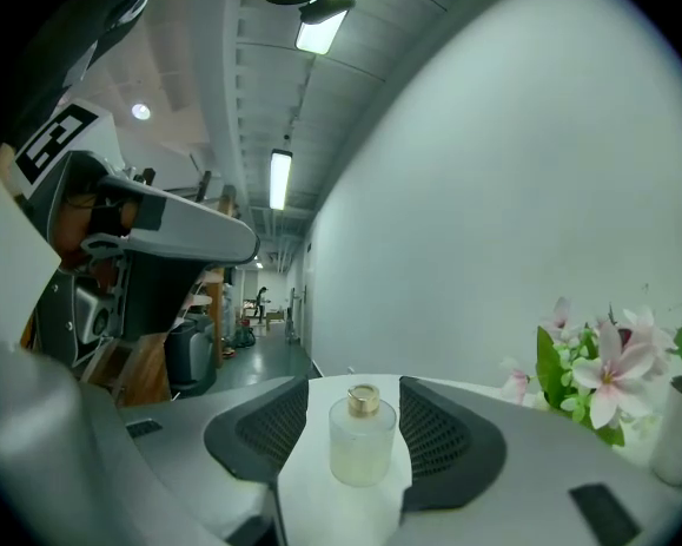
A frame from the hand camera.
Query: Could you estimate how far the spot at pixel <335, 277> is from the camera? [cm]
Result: Close to 168.5 centimetres.
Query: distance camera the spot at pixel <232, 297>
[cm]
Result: The depth is 269.8 centimetres.
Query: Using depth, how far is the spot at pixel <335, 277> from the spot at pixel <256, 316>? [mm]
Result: Looks like 3362 millimetres.
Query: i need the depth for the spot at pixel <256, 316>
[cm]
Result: I'd estimate 413.8 centimetres.
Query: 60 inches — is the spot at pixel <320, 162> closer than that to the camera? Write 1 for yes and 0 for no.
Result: 0
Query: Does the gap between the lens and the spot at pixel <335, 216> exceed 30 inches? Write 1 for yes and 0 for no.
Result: 1
